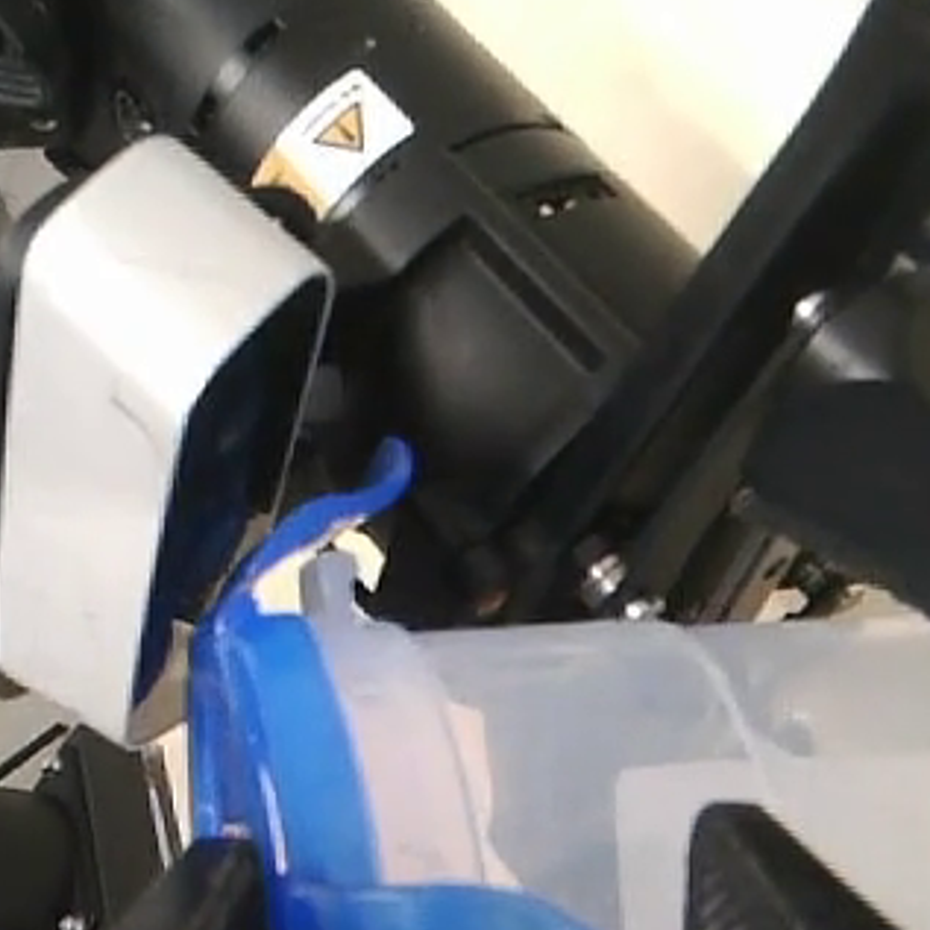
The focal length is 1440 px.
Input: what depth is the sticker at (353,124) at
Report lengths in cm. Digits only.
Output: 24.7
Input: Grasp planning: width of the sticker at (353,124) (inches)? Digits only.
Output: 0.9
